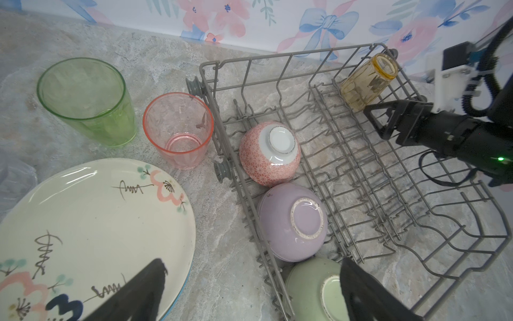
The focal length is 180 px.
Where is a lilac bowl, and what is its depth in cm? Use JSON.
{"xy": [291, 209], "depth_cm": 24.4}
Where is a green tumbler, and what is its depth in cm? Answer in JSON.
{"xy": [82, 76], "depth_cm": 22.6}
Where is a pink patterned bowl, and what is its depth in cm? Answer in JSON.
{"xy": [269, 149], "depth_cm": 28.8}
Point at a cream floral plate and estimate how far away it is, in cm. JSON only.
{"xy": [107, 216], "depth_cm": 22.7}
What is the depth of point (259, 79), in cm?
40.7
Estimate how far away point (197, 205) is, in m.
0.29
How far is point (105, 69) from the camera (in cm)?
22.8
